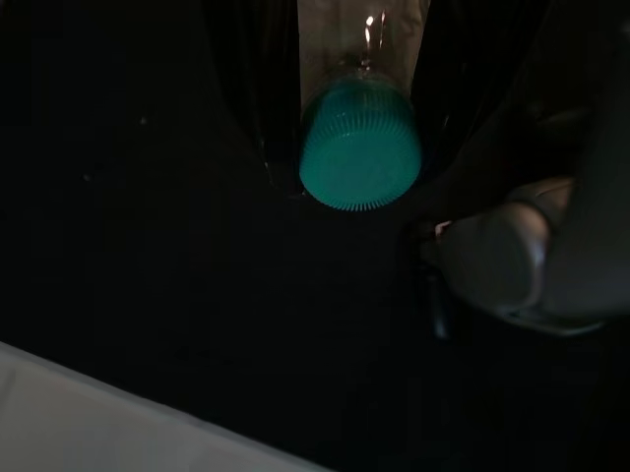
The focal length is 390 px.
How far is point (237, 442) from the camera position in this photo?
0.530 metres

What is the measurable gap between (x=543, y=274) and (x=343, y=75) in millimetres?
213

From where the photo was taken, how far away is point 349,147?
78 millimetres

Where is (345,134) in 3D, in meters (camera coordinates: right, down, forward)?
(0.006, -0.021, 0.076)

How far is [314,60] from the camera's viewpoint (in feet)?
0.285

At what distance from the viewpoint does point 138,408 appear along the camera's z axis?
56.3 centimetres

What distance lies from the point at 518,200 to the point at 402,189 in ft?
0.738

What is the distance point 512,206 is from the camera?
0.880 feet

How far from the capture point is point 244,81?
71 mm

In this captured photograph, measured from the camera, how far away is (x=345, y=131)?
76mm

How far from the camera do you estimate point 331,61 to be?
8.7 centimetres

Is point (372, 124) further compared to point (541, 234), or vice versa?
point (541, 234)

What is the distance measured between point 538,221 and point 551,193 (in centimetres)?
2.3

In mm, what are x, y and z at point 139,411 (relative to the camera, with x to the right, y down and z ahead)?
(-257, 248, 561)

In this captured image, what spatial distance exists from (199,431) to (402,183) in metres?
0.565

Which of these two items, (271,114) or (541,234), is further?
(541,234)

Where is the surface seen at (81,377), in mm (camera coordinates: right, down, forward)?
(-355, 206, 582)

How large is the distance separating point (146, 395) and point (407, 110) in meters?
0.604

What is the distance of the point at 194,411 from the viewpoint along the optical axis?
546 millimetres

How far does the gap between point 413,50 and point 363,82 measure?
0.015m
